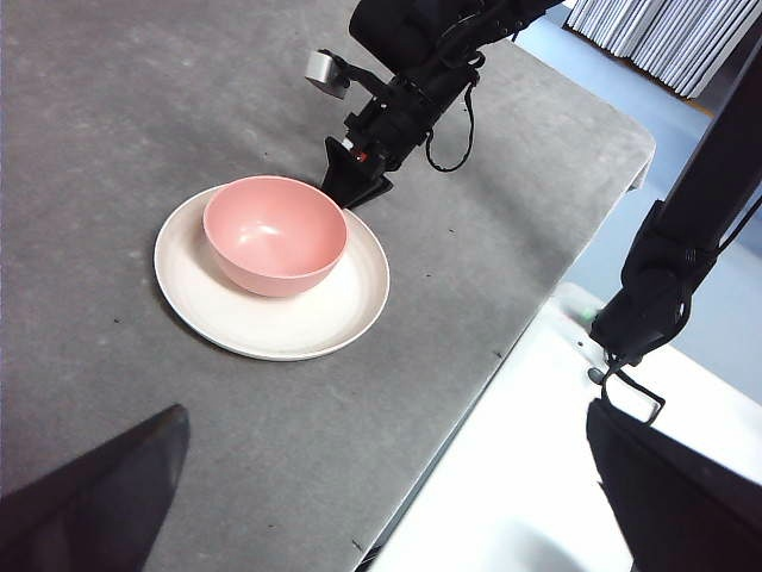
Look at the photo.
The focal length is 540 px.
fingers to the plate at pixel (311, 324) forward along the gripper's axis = 316 mm
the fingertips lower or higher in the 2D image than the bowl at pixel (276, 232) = lower
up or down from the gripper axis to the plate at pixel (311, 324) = down
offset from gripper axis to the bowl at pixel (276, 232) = left: 109 mm; down: 61 mm
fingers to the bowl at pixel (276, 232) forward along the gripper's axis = 393 mm
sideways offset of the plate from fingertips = left: 68 mm
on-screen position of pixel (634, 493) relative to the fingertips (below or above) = below
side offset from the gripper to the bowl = left: 109 mm
